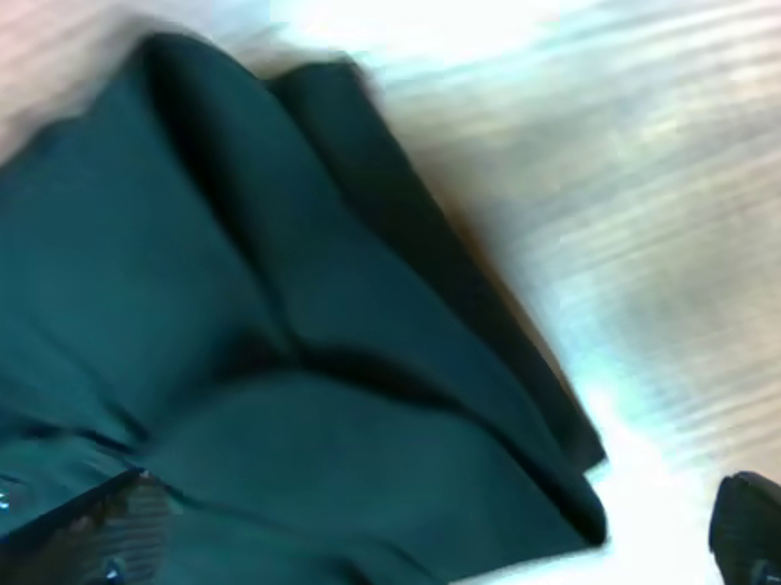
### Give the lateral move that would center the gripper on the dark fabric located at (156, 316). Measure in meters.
0.100 left

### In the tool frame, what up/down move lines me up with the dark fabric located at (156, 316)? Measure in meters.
0.024 down

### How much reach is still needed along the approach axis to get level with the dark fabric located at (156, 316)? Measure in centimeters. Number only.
11.1

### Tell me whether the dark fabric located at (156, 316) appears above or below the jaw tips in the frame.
above

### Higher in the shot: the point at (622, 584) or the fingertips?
the fingertips

